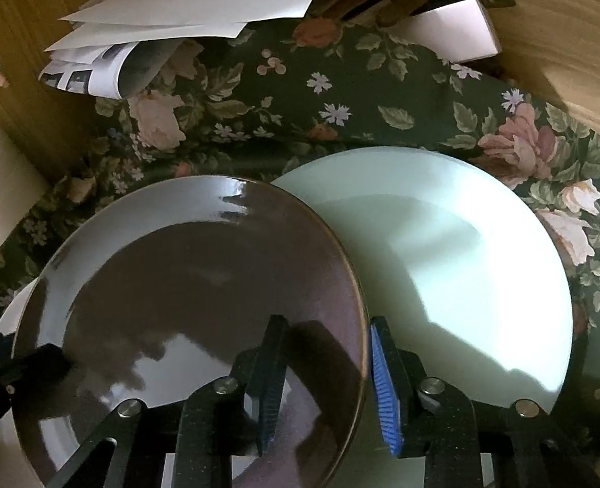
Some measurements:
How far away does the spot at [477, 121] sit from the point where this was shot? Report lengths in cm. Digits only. 13.7
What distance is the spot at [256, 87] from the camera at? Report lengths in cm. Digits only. 15.4
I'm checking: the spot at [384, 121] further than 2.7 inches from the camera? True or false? true
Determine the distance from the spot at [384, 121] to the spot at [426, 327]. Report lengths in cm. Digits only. 10.4
